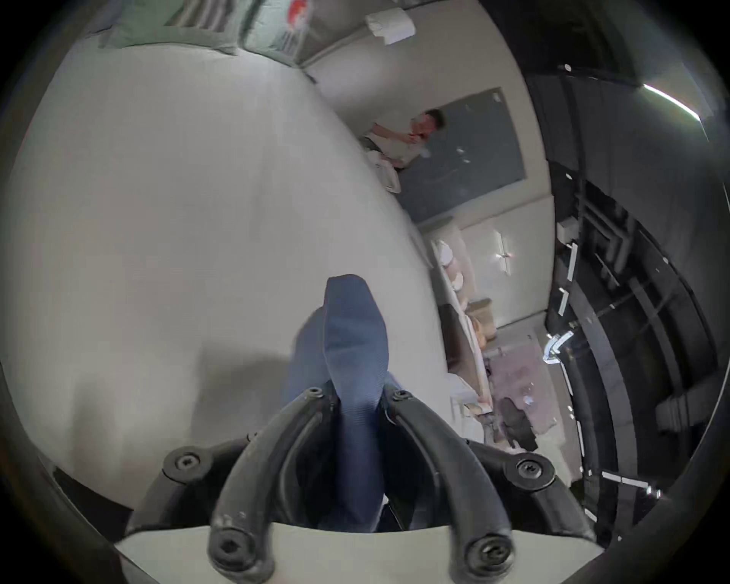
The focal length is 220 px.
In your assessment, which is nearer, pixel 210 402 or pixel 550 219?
pixel 210 402

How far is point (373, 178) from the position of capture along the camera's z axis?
107.2cm

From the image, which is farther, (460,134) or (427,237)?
(427,237)

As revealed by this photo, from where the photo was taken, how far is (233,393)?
0.570 feet

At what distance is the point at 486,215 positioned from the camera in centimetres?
296.1

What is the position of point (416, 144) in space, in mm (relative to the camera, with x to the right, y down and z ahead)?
(414, -1190, 1453)

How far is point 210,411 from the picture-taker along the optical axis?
0.145 metres

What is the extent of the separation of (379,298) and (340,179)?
402 millimetres

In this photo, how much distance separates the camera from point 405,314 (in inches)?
28.06

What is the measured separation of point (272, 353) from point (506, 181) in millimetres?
3589

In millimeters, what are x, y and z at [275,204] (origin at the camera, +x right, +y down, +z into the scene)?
(-152, -148, 327)

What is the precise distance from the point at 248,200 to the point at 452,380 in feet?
7.323

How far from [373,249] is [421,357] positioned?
39.8 centimetres

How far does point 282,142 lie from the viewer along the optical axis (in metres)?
0.399

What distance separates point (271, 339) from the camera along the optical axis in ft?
0.797

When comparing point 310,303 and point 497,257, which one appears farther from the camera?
point 497,257

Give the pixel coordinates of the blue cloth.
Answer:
[355,354]

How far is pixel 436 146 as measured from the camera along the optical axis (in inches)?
90.39
